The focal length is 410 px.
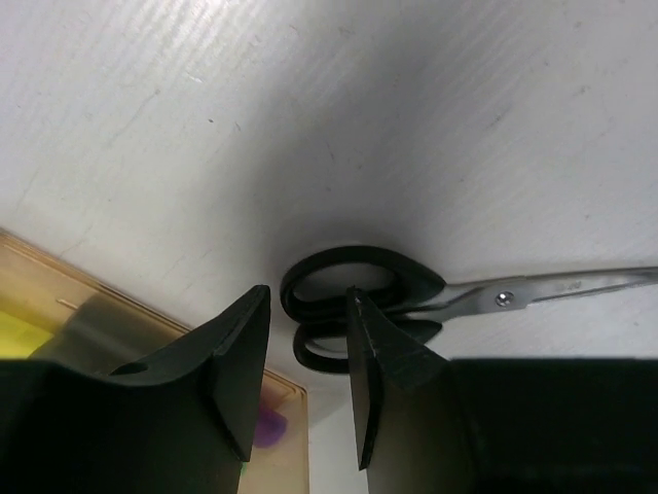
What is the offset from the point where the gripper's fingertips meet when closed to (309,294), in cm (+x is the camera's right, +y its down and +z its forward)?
(0.1, 0.1, 1.0)

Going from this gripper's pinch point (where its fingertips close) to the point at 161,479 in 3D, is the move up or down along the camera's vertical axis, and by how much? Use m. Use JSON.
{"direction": "down", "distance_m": 0.020}

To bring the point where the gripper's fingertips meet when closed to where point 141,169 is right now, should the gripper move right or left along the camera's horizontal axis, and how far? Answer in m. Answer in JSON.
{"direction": "left", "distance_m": 0.053}

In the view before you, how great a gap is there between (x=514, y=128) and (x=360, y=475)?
0.218m

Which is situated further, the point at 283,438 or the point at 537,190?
the point at 283,438

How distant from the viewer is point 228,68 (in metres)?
0.114

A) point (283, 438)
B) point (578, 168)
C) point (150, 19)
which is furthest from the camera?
point (283, 438)

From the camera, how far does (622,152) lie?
129 millimetres

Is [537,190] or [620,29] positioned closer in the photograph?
[620,29]

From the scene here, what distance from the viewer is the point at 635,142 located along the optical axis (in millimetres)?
127

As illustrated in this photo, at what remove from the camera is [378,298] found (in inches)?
6.16

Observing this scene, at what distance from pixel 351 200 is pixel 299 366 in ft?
0.290

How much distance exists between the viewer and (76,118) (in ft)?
0.398

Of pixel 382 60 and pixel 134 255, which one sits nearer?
pixel 382 60

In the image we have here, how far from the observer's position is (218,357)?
8.6cm

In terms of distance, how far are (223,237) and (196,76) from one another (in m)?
0.055

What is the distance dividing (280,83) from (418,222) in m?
0.066

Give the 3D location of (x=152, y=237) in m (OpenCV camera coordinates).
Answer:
(-0.061, -0.005, 0.146)

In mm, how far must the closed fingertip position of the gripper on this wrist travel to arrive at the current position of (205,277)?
41

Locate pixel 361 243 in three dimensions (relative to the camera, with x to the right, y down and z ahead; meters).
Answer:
(0.015, -0.003, 0.148)

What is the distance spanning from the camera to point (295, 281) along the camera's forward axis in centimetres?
15.1

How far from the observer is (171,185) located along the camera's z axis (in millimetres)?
134

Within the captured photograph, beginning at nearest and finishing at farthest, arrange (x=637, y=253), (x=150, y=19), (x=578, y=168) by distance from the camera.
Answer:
1. (x=150, y=19)
2. (x=578, y=168)
3. (x=637, y=253)

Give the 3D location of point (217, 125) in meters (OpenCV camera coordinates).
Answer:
(-0.032, -0.038, 0.123)

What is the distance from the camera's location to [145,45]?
11.0 cm

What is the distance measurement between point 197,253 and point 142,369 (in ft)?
0.261

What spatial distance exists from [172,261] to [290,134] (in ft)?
0.221
